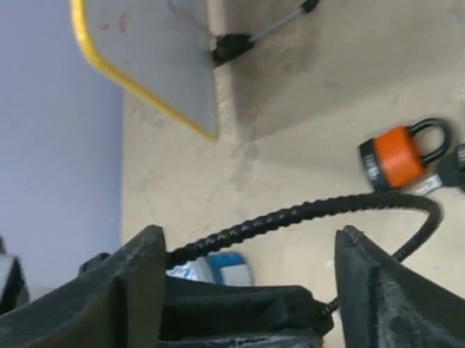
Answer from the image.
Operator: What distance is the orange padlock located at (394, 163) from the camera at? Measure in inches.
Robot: 15.4
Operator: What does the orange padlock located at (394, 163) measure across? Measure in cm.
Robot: 4.1
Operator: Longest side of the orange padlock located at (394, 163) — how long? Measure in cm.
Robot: 7.0
